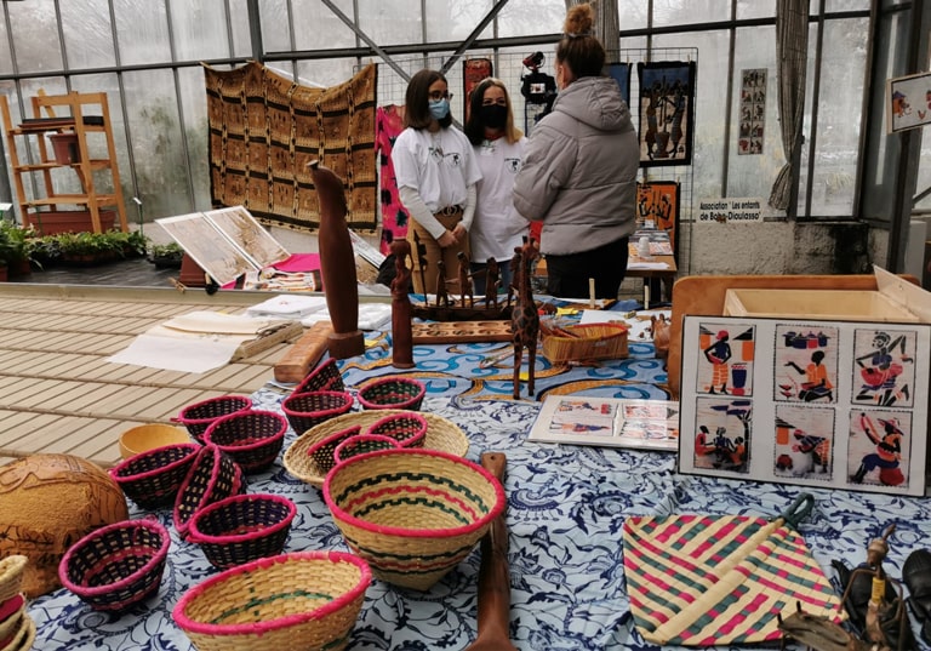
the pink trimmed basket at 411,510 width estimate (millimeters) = 199
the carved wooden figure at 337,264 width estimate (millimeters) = 65
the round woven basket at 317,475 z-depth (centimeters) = 115.2
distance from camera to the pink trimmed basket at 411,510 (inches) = 41.1
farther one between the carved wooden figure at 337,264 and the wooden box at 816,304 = carved wooden figure
